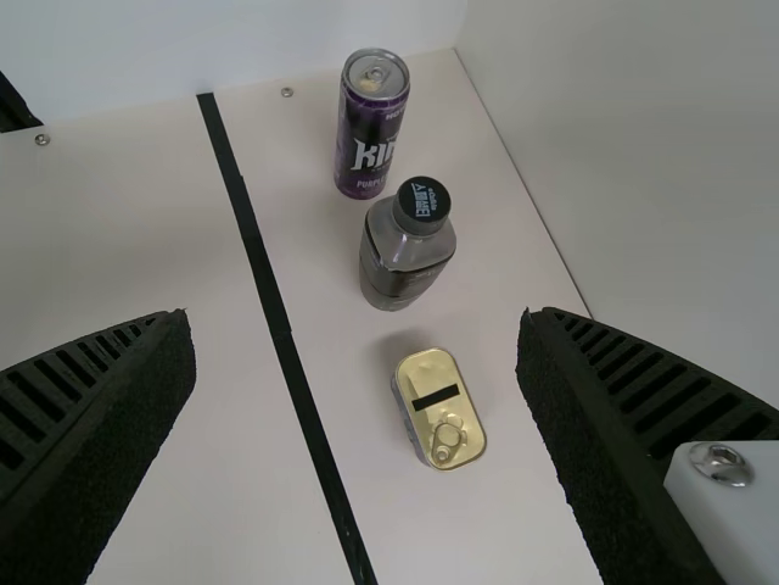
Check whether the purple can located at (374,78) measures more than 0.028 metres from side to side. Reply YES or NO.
YES.
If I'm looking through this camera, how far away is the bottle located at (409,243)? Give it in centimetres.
~35.4 centimetres.
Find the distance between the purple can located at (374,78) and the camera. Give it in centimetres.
~38.4 centimetres.
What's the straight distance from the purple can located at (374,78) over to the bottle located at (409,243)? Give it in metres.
~0.142 metres.
